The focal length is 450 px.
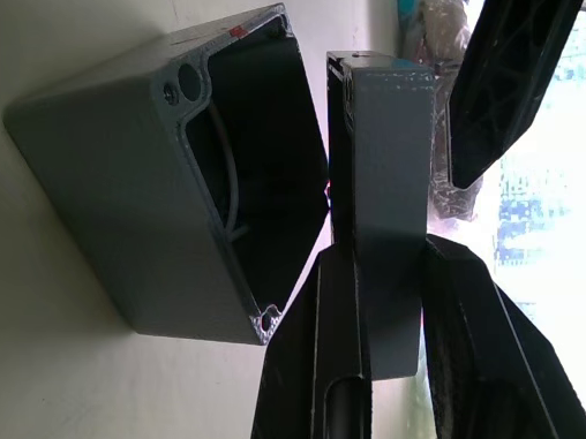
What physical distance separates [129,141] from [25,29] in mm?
38

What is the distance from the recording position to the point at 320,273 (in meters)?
0.082

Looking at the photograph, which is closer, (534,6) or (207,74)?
(207,74)

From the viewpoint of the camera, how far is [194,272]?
102 millimetres

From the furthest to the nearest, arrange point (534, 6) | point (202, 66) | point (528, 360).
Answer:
point (534, 6)
point (202, 66)
point (528, 360)

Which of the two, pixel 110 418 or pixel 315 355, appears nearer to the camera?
pixel 315 355

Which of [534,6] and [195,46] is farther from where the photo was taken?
[534,6]

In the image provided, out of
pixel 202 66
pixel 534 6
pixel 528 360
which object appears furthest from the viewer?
pixel 534 6

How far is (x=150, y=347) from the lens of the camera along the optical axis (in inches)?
5.24

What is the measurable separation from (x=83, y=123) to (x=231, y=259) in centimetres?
4.0

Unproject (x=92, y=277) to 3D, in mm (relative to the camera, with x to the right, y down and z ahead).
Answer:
(-50, 14, 114)

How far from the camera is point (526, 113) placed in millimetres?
142

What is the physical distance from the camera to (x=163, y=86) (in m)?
0.084

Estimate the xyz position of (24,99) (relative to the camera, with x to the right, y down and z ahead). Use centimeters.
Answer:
(-5.6, -2.5, 9.6)

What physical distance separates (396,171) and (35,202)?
77mm

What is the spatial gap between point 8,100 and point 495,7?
0.135m

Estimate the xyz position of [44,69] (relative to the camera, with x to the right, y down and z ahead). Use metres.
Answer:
(-0.055, -0.033, 0.102)

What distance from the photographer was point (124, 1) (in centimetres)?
12.8

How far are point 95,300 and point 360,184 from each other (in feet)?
0.241

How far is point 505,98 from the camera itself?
0.143m

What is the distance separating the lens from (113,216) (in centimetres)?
9.9

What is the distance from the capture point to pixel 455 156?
154 mm
